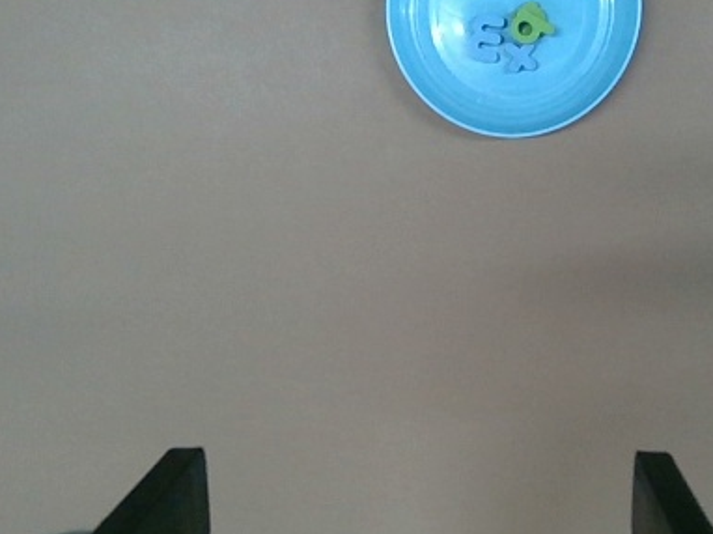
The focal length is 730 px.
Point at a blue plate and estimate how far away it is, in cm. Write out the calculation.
Location: (506, 66)
Opposite edges: (387, 6), (641, 6)
Size in the image = 641 - 387 = 254 px
Actual size ≈ 19.9 cm
Distance = focal length × actual size / size in the image = 730 × 19.9 / 254 = 57.2 cm
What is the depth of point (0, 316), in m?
0.64
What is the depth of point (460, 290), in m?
0.63
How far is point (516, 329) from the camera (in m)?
0.63
